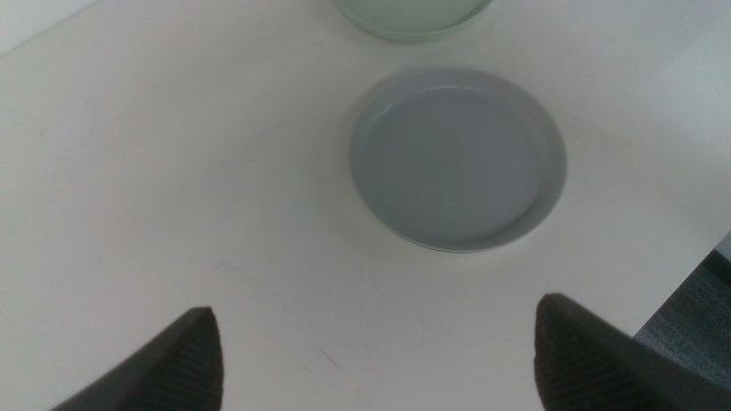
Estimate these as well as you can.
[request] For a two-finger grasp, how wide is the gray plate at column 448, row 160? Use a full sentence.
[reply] The span of the gray plate at column 448, row 160 from edge to edge is 7.1 inches.
